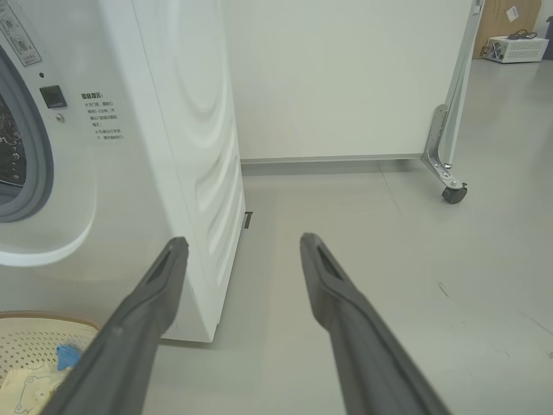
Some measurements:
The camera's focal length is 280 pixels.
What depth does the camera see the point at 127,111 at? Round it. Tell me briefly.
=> The distance from the camera to the point at 127,111 is 0.26 meters.
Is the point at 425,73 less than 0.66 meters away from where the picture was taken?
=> No.
